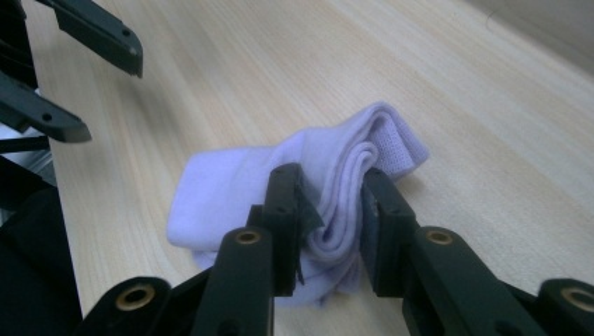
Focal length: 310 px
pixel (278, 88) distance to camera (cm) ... 16
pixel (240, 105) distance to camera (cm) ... 16
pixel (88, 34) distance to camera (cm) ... 14
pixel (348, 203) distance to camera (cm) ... 8
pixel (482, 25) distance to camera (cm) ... 14
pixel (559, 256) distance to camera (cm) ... 10
